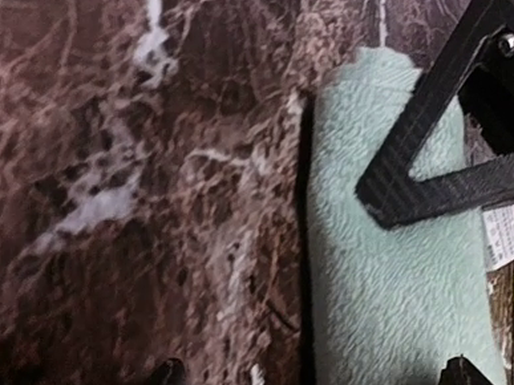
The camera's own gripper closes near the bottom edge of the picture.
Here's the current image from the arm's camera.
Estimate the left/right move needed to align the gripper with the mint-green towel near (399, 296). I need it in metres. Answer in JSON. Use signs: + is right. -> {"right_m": 0.022}
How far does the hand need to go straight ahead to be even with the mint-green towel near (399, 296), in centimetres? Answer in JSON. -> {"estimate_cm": 2.5}
